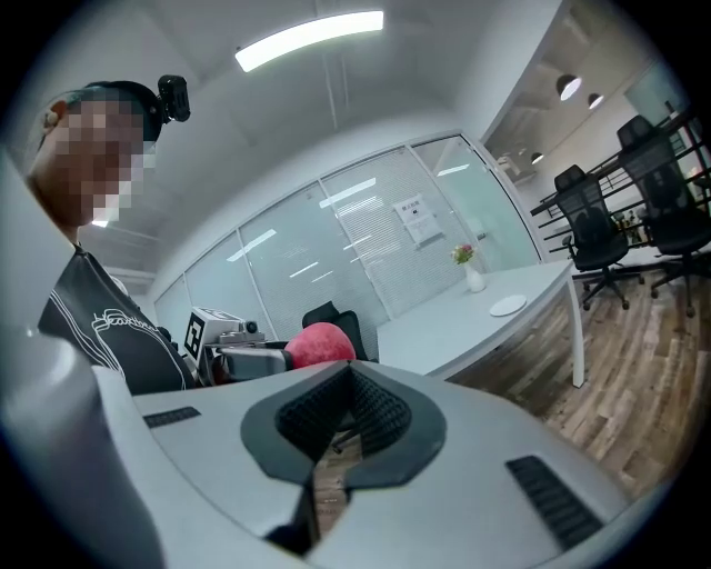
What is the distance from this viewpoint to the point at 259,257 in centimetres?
168.5

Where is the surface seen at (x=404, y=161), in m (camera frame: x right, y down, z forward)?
(0.575, -1.363, 1.666)

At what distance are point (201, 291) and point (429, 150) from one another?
346.3 centimetres

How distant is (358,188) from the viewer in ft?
5.480

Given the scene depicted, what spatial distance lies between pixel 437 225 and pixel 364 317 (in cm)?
117.9

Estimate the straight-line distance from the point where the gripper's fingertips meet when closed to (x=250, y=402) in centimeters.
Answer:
6.2

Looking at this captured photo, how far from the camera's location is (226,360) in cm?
15.1

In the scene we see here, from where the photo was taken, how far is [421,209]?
62.91 inches

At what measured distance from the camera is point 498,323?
498 millimetres

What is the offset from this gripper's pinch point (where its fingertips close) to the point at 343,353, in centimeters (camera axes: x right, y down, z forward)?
(-0.4, 2.3, 5.6)

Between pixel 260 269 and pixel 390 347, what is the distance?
1524 millimetres

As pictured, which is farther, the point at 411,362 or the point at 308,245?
the point at 308,245

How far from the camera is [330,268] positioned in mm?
1619

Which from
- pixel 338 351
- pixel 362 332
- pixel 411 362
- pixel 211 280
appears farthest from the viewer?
pixel 211 280

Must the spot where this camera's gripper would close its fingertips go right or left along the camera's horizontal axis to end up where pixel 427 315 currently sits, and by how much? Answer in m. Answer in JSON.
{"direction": "right", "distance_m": 0.508}

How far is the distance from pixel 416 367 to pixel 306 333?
556mm

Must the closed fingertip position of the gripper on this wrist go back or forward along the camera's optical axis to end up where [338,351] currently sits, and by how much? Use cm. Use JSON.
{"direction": "forward", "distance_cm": 5.4}

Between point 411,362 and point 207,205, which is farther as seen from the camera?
point 207,205

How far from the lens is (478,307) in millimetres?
730

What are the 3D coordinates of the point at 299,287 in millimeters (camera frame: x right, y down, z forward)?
(-553, 74, 1626)

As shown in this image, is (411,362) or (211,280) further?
(211,280)

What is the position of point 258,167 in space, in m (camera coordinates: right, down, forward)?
(-1.280, -1.493, 1.804)

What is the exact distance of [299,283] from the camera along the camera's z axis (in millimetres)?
1629

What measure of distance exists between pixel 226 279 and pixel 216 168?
175.1 cm

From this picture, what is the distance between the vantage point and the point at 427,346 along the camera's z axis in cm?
68.1

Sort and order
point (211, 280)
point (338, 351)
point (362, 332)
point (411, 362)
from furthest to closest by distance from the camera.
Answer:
point (211, 280)
point (362, 332)
point (411, 362)
point (338, 351)

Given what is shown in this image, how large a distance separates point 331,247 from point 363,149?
130.0cm
